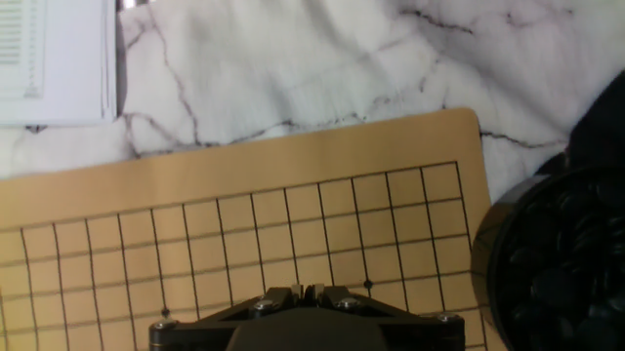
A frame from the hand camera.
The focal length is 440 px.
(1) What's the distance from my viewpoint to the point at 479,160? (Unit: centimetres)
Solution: 28.4 centimeters.
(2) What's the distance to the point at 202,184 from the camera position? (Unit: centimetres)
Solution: Roughly 29.3 centimeters.
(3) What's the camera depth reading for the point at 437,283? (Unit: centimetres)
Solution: Close to 28.4 centimeters.
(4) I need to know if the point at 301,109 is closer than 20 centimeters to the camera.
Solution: No
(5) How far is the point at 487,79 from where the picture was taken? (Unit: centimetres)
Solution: Roughly 28.3 centimeters.
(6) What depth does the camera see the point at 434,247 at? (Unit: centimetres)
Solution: About 28.5 centimeters.
